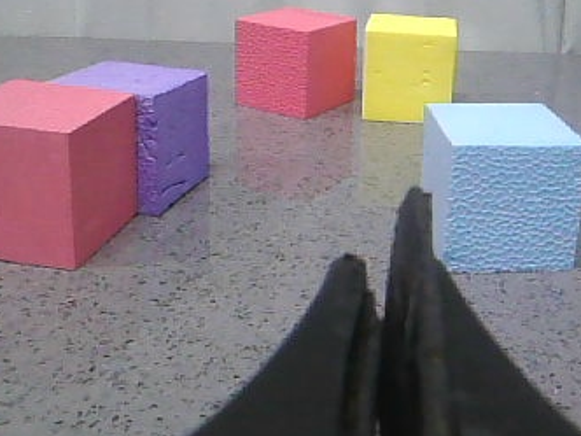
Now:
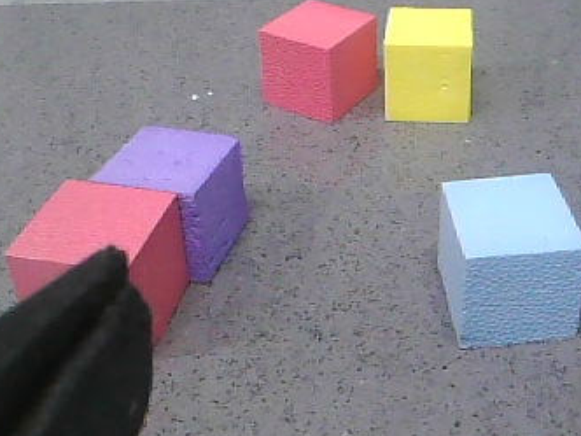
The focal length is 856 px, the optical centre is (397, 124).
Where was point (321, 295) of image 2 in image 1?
[286, 229]
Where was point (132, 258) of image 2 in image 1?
[77, 124]
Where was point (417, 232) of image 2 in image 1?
[394, 191]
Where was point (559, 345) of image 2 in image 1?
[554, 275]
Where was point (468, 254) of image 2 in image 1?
[455, 142]
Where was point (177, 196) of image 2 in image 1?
[135, 97]
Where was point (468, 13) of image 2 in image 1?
[451, 21]
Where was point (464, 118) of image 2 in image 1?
hidden
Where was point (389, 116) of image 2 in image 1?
[366, 114]
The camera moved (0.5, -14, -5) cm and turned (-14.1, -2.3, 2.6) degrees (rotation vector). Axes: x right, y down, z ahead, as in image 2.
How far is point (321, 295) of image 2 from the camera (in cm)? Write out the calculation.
In image 1: (286, 229)
Lens distortion: small
With the camera's turn undone = (286, 229) rotated by (14.1, 2.3, -2.6) degrees = (321, 21)
Shift in y = 21 - 295 = -274 px
Pixels from centre = 21 - 124 = -103 px
Depth = (focal length * move down - pixels from centre * move ahead) / shift = (856 * (-14) - (-103) * (-5)) / (-274) = (-11984 - 515) / (-274) = -12499 / (-274) = 45.6 cm
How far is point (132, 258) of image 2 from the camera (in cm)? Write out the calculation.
In image 1: (77, 124)
Lens distortion: small
With the camera's turn undone = (77, 124) rotated by (14.1, 2.3, -2.6) degrees = (103, -75)
Shift in y = -75 - 258 = -333 px
Pixels from centre = -75 - 124 = -199 px
Depth = (focal length * move down - pixels from centre * move ahead) / shift = (856 * (-14) - (-199) * (-5)) / (-333) = (-11984 - 995) / (-333) = -12979 / (-333) = 39.0 cm
